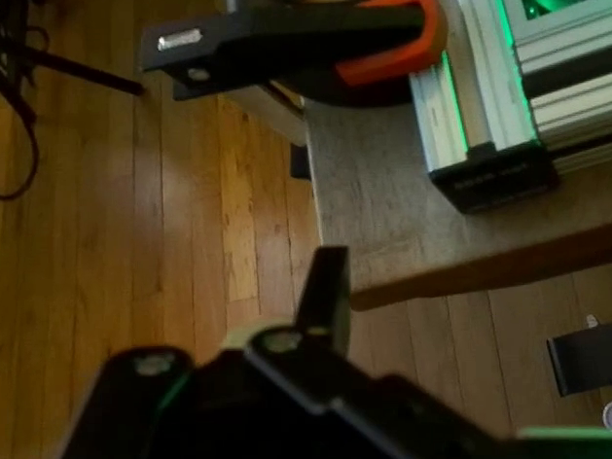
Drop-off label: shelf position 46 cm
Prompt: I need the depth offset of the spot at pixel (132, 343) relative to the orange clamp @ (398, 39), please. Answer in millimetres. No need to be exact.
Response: 1144 mm

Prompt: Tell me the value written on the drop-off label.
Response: The drop-off label says 46 cm.

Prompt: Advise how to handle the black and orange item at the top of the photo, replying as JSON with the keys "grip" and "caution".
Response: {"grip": "Hold it firmly by the black arm that sticks out past the table edge.", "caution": "Check whether it is fastened to the table or rails before pulling on it."}

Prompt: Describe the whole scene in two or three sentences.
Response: The view looks down past a dark gripper at the corner of a table standing on a wood plank floor. Pale metal rails with green light reflecting off them rest on the table, next to a black and orange object. Dark legs and a cable are visible on the floor at the left, and another dark object is at the right edge.

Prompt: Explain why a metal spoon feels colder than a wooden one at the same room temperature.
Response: Metal conducts heat away from your hand faster than wood does, so it feels colder.

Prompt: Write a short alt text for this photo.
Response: A black gripper hovers over a wooden floor beside a table corner holding metal rails and a black and orange tool.

